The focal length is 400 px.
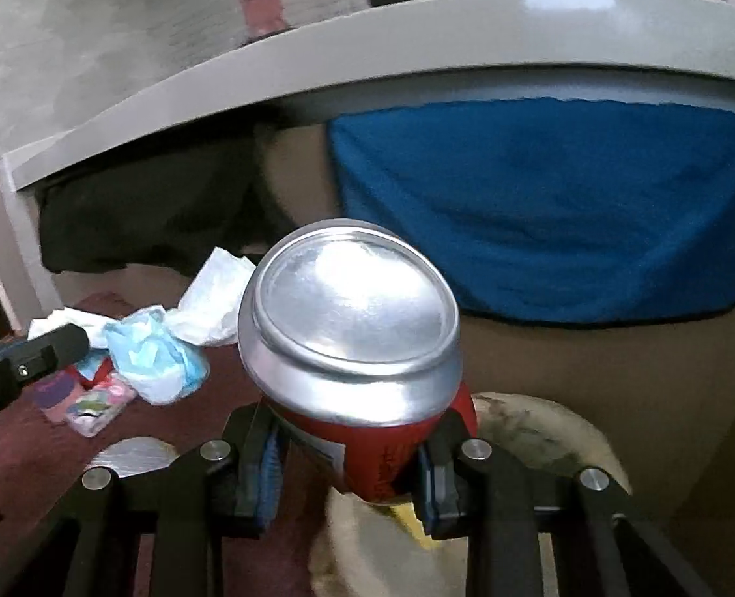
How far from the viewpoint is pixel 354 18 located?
0.763 ft

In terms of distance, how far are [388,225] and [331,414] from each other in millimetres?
262

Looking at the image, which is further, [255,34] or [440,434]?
[255,34]

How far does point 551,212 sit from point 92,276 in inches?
31.62

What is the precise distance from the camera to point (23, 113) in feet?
2.168

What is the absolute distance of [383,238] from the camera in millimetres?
102

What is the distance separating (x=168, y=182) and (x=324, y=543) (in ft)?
1.361

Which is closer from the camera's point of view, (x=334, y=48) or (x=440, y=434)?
(x=440, y=434)

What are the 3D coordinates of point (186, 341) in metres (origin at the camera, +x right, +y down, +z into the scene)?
(-0.084, 0.021, 0.174)

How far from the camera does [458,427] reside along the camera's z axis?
96 mm

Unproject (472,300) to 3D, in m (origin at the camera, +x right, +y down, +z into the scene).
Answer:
(0.086, 0.003, 0.320)

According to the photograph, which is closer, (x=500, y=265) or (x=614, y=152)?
(x=614, y=152)

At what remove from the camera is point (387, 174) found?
11.94 inches

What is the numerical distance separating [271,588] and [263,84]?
43.3 cm

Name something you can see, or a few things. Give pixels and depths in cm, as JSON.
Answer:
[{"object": "wad", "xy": [158, 349], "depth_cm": 16.4}, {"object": "red drink can", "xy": [354, 343], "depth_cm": 7.9}]

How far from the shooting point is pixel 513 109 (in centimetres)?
24.0

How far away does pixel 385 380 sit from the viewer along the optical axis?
0.249 ft

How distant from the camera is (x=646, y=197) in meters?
0.222
